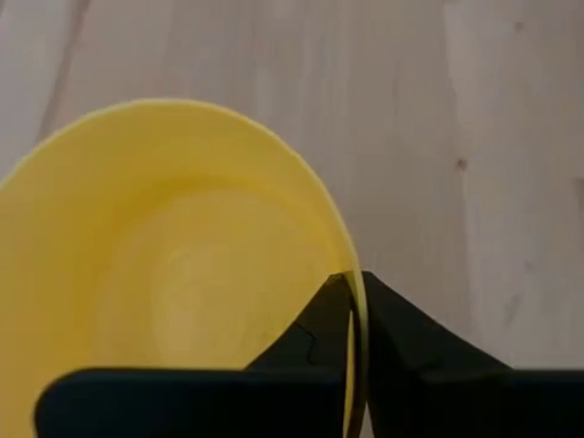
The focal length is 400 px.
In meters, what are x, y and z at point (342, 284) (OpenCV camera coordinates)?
(0.012, 0.016, 0.096)

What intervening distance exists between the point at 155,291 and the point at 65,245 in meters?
0.032

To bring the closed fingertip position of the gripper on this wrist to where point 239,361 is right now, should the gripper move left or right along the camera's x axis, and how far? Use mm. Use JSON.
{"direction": "left", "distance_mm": 33}

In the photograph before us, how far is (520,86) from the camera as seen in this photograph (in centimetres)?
17.9

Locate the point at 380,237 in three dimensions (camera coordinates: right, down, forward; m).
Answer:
(0.036, 0.008, 0.159)

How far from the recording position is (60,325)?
0.131 meters

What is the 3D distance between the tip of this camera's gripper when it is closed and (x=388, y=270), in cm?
5.1

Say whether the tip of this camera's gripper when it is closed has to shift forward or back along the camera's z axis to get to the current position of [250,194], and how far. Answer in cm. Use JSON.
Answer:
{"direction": "forward", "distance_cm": 2.6}

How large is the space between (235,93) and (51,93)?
0.297 ft

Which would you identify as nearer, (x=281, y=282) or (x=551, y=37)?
(x=281, y=282)

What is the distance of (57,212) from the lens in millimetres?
126

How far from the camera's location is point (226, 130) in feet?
0.372

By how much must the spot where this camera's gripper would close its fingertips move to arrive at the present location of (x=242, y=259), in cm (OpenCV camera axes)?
(-3.2, -0.5, 2.8)

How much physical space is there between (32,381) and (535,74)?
9.20 inches

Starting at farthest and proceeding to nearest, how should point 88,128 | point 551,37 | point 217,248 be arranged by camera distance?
1. point 551,37
2. point 217,248
3. point 88,128

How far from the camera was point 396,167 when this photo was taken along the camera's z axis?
6.66 inches

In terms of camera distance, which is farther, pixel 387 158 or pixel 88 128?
pixel 387 158

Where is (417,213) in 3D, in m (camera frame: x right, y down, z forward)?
(0.052, -0.002, 0.161)

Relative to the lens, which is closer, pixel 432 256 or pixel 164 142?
pixel 164 142

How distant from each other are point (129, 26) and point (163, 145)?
4.88 inches

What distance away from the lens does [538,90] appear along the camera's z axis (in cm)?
17.8

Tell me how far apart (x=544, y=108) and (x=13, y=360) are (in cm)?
22.4

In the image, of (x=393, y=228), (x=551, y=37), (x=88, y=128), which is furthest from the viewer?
(x=551, y=37)

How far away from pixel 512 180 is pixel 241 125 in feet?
0.396

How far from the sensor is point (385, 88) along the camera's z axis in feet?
0.603

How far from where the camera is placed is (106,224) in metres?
0.136

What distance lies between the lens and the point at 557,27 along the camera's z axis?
19.0cm
